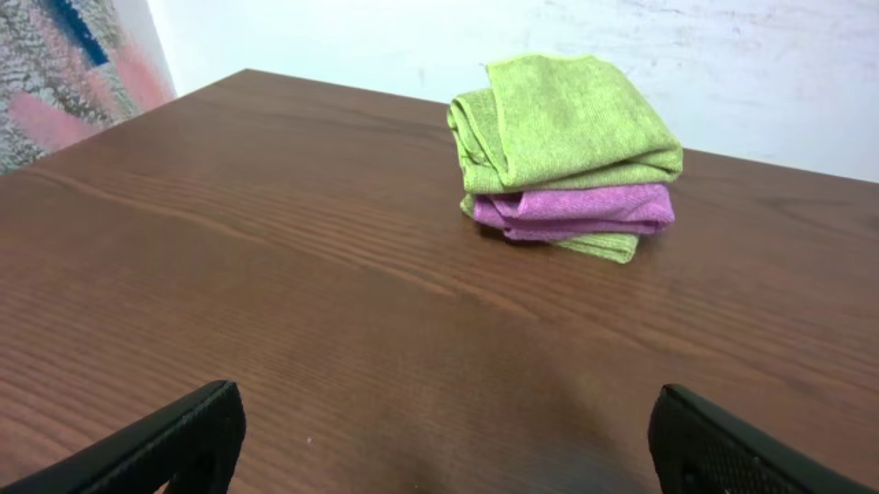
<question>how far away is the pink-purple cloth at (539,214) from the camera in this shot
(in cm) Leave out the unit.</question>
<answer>32.3</answer>
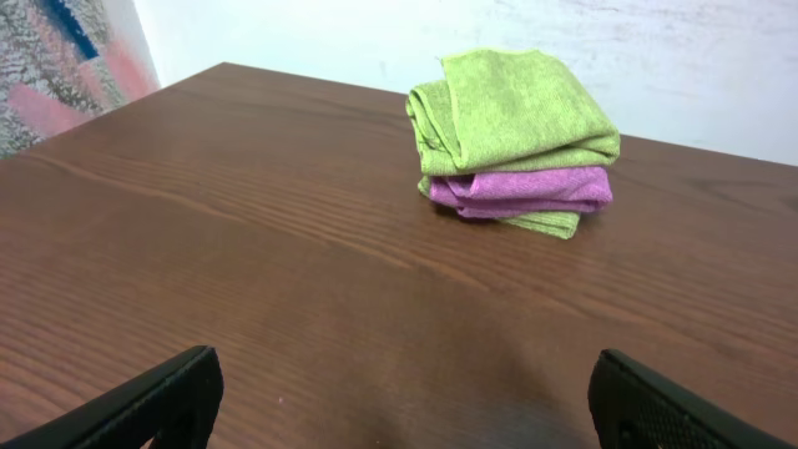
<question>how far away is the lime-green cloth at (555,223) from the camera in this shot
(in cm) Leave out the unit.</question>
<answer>36.1</answer>
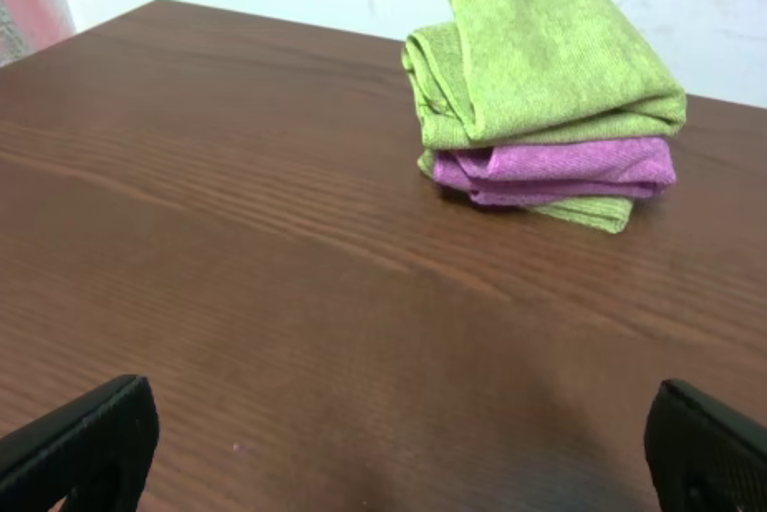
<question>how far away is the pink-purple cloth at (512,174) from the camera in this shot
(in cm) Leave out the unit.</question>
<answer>32.4</answer>
